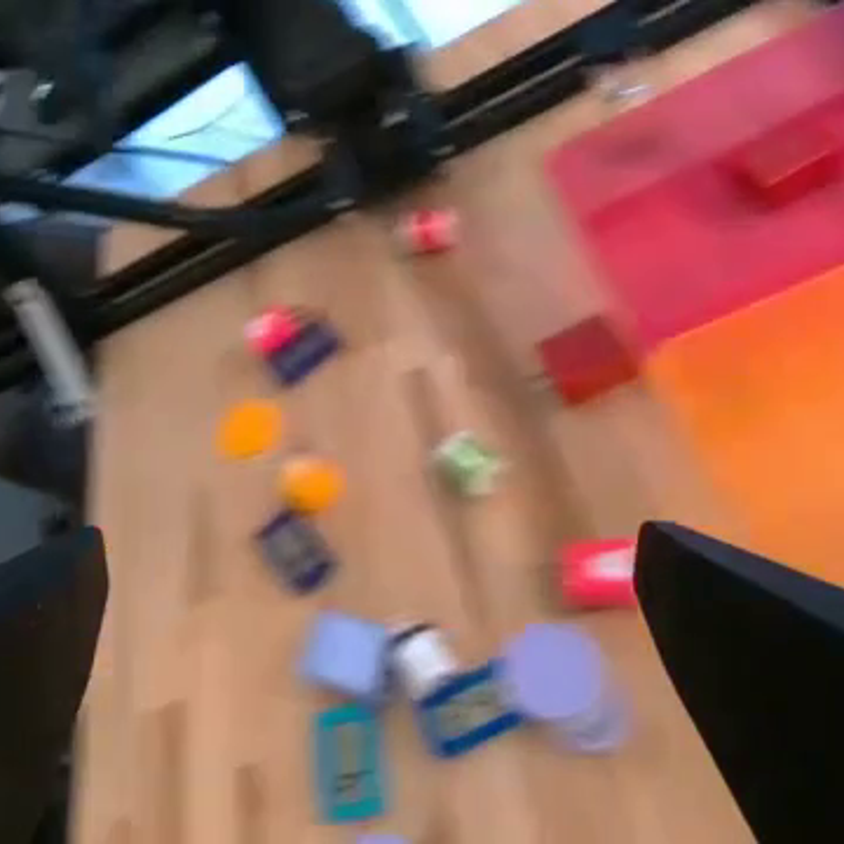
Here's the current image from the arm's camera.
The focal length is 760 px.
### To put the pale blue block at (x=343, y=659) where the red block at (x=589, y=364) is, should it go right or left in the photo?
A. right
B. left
A

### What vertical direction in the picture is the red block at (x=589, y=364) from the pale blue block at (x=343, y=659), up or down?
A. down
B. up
B

